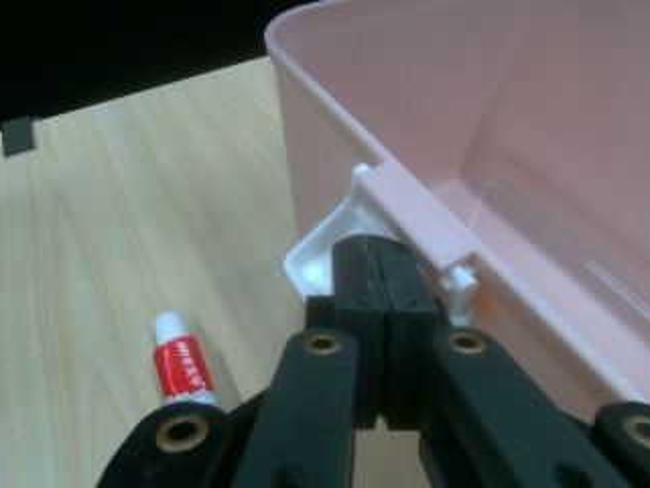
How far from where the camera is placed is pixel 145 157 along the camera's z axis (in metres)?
0.315

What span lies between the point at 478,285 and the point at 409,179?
0.028m

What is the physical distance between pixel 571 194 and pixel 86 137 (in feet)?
1.092

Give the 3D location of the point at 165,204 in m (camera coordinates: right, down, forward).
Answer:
(-0.102, -0.025, 0.283)

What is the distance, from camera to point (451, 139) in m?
0.262

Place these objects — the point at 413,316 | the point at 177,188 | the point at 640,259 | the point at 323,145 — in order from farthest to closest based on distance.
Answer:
the point at 177,188 → the point at 640,259 → the point at 323,145 → the point at 413,316

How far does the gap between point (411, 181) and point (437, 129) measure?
0.164 metres

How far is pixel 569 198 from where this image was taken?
0.808 ft

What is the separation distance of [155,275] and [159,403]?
0.075 meters

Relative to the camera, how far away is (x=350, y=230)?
10.0cm

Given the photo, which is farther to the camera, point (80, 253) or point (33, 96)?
point (33, 96)

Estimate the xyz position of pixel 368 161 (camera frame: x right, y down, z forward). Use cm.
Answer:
(0.9, -1.8, 9.5)

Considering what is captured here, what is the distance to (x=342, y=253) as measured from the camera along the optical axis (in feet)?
0.288

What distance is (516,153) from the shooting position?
0.265 m

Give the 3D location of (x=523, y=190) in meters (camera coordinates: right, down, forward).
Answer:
(0.122, -0.033, 0.272)

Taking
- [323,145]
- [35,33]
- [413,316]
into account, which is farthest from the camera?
[35,33]

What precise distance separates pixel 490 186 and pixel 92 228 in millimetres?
251

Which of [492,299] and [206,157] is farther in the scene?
[206,157]

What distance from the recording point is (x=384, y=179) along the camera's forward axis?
10.3 centimetres

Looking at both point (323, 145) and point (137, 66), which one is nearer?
point (323, 145)

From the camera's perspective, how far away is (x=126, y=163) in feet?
1.019

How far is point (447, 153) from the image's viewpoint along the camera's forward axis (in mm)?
269

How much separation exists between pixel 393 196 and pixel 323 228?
0.056ft
